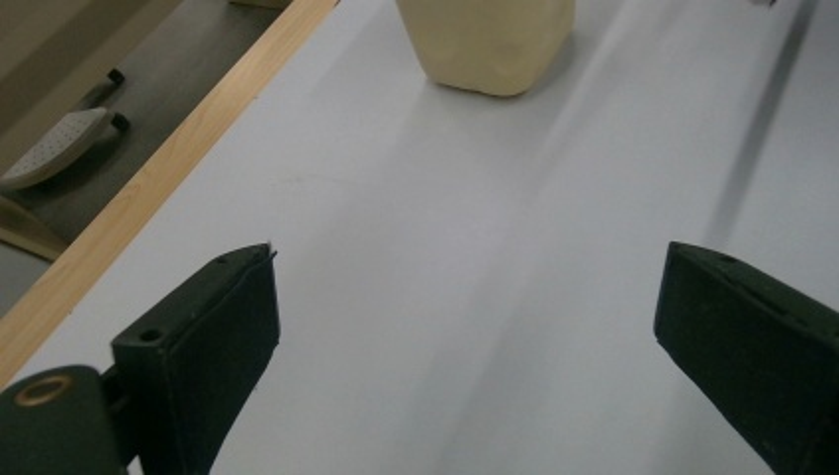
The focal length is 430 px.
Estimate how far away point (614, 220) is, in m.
0.206
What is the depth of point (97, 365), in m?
0.258
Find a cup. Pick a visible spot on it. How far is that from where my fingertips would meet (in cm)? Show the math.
Where the fingertips would meet: pixel (456, 265), depth: about 11.4 cm
Cup: pixel (489, 46), depth: about 22.5 cm
Ahead = object depth - fingertip depth = 22.5 - 11.4 = 11.1 cm
Right of the fingertips: about 2.7 cm
Down from the fingertips: about -10.8 cm
Straight-line distance = sqrt(ahead^2 + right^2 + down^2) = sqrt(11.1^2 + 2.7^2 + (-10.8)^2) = 15.7 cm
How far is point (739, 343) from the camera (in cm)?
7.5
